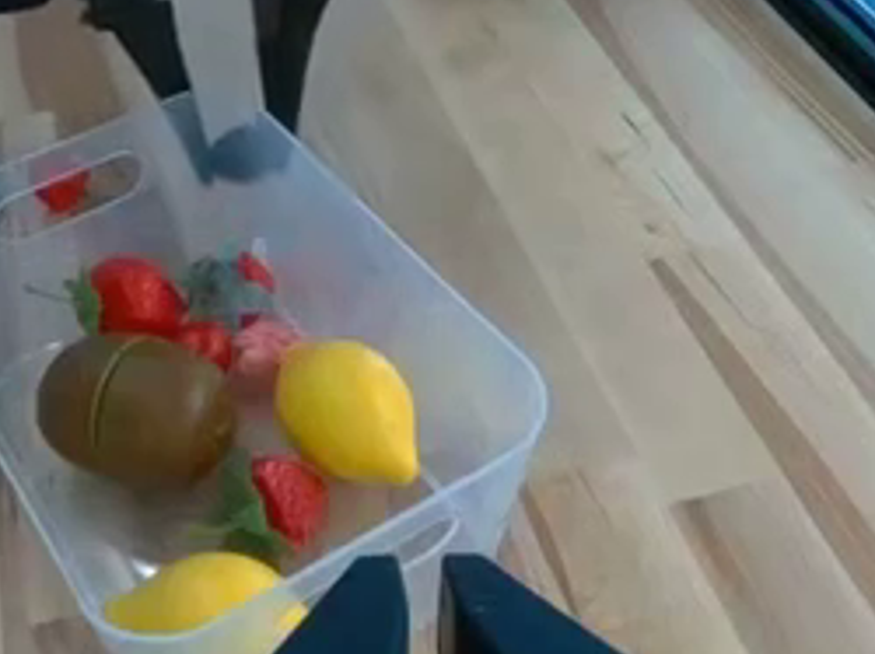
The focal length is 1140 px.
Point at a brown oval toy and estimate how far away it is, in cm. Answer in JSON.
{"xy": [134, 403], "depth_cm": 35.6}
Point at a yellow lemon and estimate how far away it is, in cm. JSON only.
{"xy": [344, 393], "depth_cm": 33.1}
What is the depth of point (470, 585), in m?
0.097
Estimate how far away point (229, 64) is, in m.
0.396
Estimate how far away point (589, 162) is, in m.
0.505
